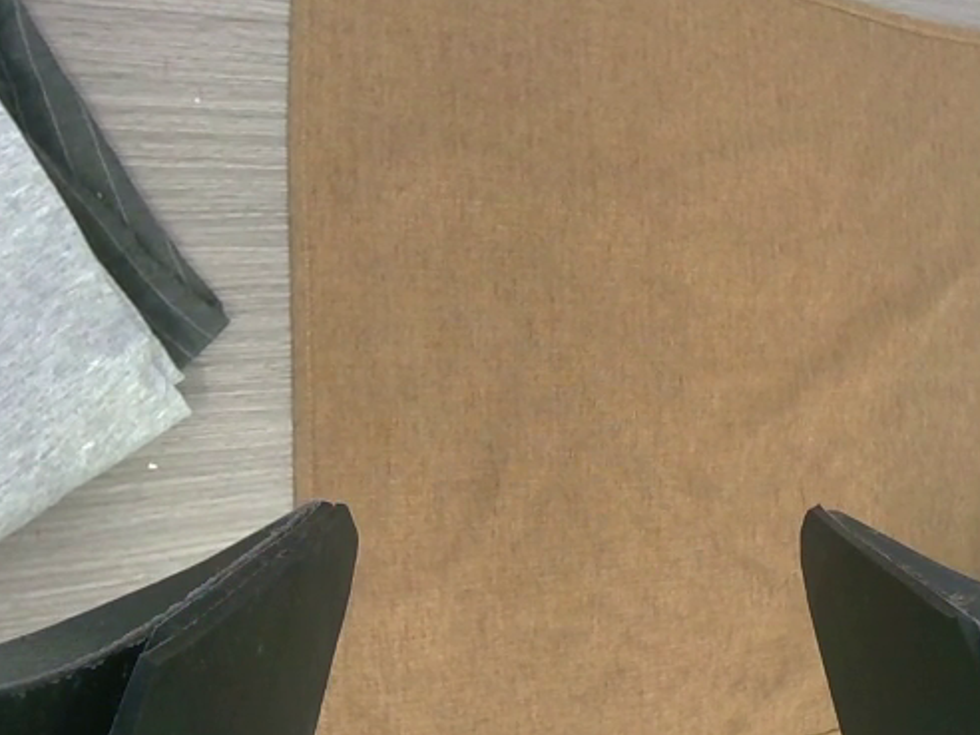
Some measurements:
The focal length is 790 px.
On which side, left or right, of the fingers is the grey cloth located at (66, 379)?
Left
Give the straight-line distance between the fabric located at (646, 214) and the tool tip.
322 mm
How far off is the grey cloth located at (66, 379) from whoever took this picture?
285 mm
